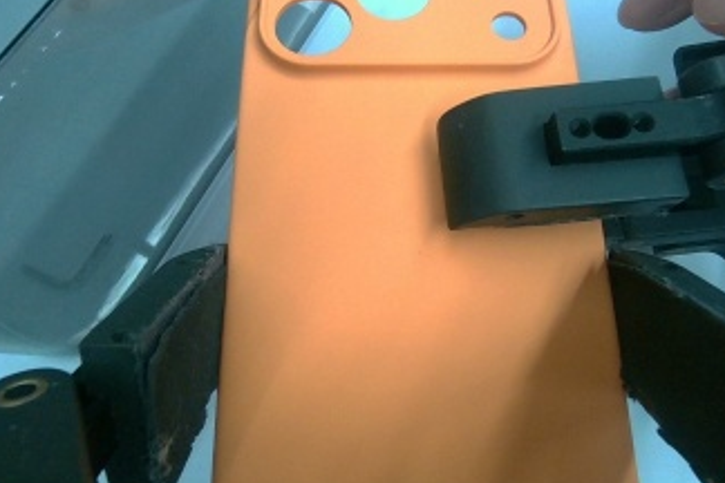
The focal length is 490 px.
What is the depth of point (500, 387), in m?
0.083
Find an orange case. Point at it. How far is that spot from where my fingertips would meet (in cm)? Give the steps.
Where the fingertips would meet: pixel (415, 276), depth ≈ 11.4 cm
Orange case: pixel (421, 394), depth ≈ 8.3 cm
Forward = object depth - fingertip depth = 8.3 - 11.4 = -3.1 cm
Right of the fingertips ≈ -0.1 cm
Down from the fingertips ≈ 1.8 cm
Total distance = √(forward² + right² + down²) = √((-3.1)² + (-0.1)² + 1.8²) = 3.6 cm
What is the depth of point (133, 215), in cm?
16.6
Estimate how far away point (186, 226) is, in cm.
16.8
